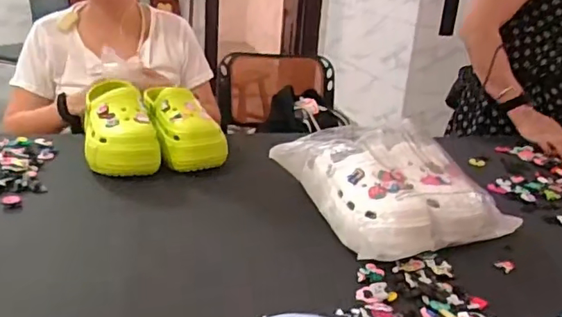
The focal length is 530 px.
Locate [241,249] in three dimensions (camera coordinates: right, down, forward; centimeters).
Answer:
(-5.0, 11.6, 67.7)

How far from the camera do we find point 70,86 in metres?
1.304

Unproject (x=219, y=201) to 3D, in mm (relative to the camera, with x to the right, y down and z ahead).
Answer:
(-96, 68, 826)

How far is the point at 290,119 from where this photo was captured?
202.5 cm

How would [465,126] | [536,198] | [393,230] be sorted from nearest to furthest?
[393,230]
[536,198]
[465,126]

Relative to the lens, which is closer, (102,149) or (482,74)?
(102,149)

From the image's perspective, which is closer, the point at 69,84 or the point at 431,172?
the point at 431,172

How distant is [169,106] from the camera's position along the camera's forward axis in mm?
964

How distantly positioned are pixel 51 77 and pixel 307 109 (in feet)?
3.338

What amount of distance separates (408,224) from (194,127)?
1.391 feet

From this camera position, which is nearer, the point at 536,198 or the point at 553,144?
the point at 536,198

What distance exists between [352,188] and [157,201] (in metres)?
0.303

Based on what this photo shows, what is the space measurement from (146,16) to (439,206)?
95.2 centimetres

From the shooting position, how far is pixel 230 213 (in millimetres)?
787

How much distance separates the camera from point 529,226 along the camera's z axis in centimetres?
86.9

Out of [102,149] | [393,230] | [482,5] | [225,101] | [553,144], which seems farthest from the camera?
[225,101]

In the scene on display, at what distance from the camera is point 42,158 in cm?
93.6

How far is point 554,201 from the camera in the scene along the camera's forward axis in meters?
0.965

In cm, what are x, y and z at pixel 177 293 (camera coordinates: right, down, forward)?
(-11.0, 14.4, 56.6)

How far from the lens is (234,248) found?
67.7cm

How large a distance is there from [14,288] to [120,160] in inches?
13.19

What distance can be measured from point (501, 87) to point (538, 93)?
13.9 cm

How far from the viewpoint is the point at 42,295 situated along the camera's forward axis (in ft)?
1.878
